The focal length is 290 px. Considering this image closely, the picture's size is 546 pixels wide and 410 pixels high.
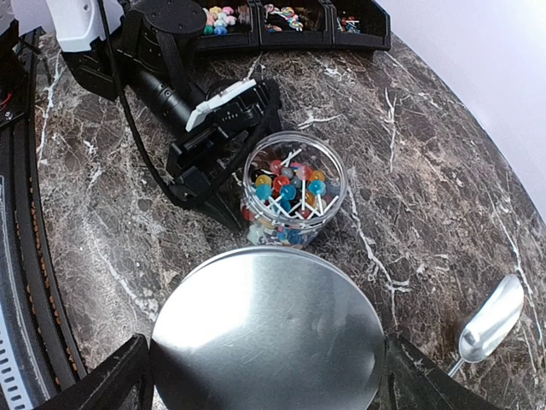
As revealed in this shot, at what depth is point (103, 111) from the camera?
13.84 inches

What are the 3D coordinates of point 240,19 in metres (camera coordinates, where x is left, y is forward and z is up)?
(0.043, 0.436, 0.322)

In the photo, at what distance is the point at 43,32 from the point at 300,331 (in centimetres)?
76.0

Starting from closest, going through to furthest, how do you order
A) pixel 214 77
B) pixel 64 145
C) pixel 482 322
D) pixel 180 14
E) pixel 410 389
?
pixel 410 389
pixel 180 14
pixel 482 322
pixel 64 145
pixel 214 77

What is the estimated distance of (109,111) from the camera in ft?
1.16

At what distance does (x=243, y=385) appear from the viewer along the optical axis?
88 millimetres

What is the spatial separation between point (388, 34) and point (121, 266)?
540 millimetres

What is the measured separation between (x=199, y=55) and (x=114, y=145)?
0.613 feet

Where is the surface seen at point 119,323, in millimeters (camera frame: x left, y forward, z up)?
(145, 251, -117)

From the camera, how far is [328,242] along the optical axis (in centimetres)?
31.1

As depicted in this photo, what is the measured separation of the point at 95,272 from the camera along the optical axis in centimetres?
26.7

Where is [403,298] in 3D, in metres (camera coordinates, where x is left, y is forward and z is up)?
(-0.157, 0.294, -0.105)

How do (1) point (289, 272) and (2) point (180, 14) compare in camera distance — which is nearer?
(1) point (289, 272)

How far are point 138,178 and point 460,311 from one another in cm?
42.3

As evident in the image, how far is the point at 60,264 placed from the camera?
0.26 meters

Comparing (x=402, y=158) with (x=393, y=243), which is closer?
(x=393, y=243)

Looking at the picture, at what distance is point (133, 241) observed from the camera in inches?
11.30

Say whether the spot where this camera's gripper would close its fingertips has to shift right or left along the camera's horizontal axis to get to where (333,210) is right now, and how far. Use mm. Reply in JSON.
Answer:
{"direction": "right", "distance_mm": 54}

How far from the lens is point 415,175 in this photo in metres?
0.36

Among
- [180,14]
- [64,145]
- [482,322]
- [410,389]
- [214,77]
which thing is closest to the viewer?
[410,389]

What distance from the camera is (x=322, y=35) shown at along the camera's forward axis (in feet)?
1.35

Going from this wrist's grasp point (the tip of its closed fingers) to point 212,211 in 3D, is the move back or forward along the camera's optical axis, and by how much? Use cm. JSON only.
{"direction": "forward", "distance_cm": 18.0}

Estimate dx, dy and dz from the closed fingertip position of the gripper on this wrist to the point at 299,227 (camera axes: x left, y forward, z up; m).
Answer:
(-0.028, 0.148, 0.034)

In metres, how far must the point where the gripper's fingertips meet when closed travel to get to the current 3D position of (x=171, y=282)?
0.21

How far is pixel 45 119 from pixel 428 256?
0.56 m

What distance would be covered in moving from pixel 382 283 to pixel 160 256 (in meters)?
0.24

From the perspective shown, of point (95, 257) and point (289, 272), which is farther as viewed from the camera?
point (95, 257)
